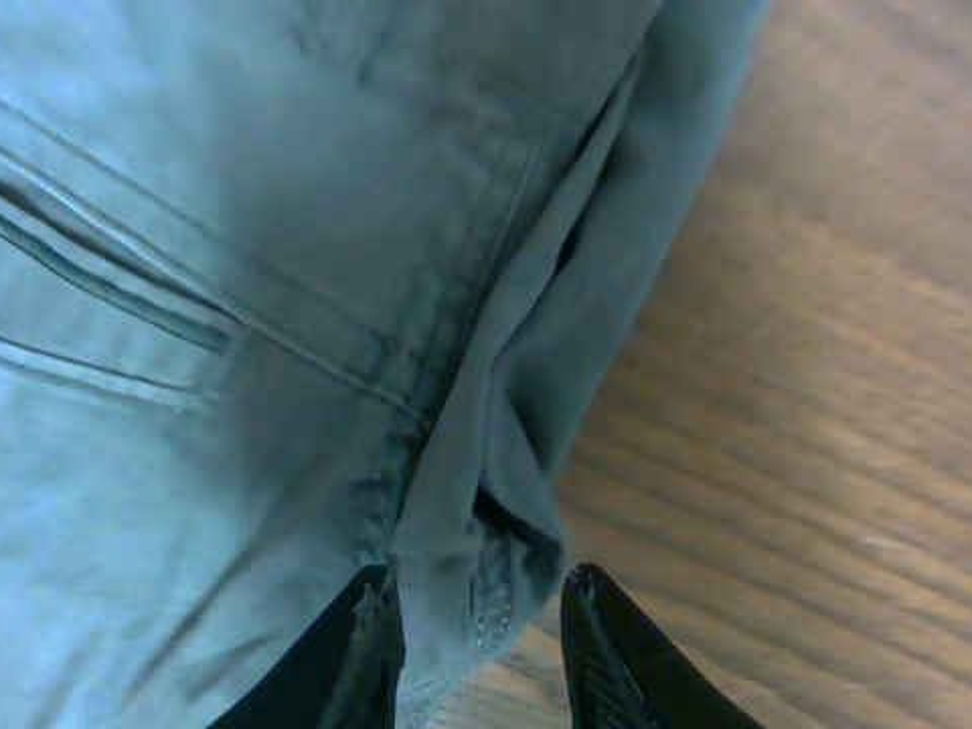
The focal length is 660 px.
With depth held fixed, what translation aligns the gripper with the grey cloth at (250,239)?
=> 5.3 cm to the left and 3.1 cm up
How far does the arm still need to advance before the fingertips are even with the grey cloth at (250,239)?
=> 8.0 cm
